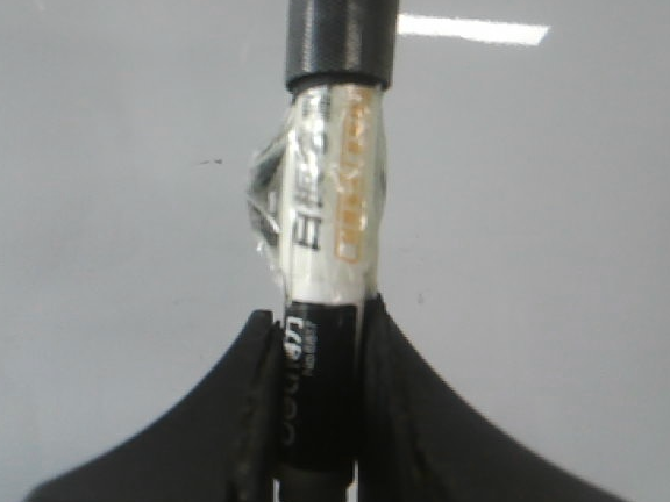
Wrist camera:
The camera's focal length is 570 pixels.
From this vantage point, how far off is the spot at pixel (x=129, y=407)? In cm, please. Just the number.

25.9

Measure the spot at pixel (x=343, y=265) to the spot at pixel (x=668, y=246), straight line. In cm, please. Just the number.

20.0

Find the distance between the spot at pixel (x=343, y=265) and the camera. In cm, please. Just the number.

10.7

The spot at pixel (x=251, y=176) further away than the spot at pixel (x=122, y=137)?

no

